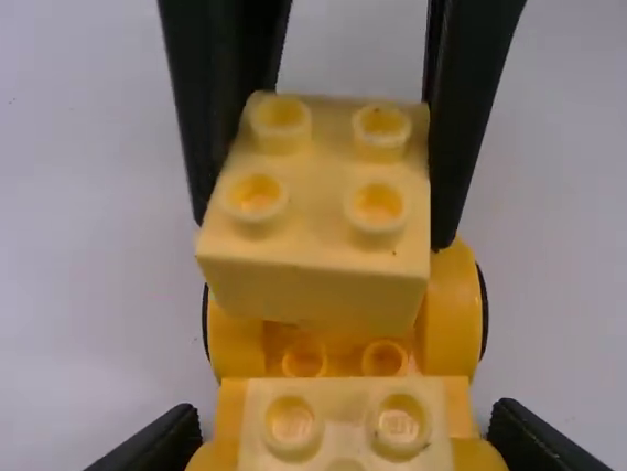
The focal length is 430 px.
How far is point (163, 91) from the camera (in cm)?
17.6
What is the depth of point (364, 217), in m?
0.063
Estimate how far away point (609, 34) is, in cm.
20.2
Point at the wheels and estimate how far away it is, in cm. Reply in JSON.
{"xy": [456, 313], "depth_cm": 7.9}
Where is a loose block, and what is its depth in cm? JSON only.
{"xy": [316, 242], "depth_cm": 6.1}
